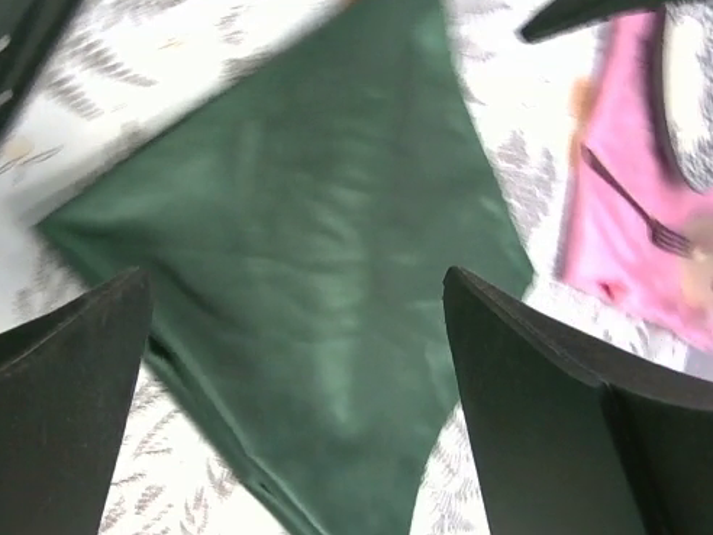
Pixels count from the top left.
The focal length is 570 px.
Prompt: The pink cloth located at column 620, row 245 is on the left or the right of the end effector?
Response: Right

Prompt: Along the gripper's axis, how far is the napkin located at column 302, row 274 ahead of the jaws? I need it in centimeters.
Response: 7 cm

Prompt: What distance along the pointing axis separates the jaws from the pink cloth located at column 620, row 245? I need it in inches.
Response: 8 in

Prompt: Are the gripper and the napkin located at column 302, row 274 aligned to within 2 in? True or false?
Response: False

